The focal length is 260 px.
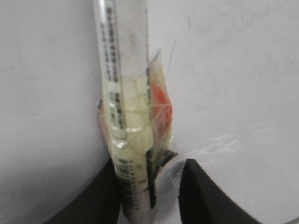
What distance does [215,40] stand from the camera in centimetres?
10.6

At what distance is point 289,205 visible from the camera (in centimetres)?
15.8

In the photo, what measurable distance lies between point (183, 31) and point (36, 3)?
5.3 cm

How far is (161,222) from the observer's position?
0.456 ft

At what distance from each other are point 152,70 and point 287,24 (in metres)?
0.063

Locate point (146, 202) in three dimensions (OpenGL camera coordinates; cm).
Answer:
(-0.1, -3.4, -9.9)

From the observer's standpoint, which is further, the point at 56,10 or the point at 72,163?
the point at 72,163

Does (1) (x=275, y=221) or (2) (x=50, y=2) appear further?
(1) (x=275, y=221)

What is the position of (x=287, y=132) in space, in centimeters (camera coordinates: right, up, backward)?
(7.0, -1.0, -13.4)

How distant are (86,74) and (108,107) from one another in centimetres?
2.2

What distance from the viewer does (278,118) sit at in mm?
129

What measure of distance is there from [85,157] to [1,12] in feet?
0.203

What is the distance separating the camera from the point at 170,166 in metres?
0.124

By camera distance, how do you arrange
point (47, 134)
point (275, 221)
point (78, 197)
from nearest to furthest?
point (78, 197)
point (47, 134)
point (275, 221)

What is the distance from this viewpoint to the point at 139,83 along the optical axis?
78 millimetres

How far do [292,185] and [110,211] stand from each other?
4.42 inches

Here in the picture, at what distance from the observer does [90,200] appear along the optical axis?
0.080 m

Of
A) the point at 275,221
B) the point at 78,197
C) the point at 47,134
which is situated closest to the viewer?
the point at 78,197

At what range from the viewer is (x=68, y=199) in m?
0.118

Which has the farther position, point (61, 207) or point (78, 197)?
point (61, 207)

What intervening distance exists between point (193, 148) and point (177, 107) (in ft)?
0.077

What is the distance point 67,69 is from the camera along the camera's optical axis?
9.6cm

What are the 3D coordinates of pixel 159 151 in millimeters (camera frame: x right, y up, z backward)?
(4, -15, -97)
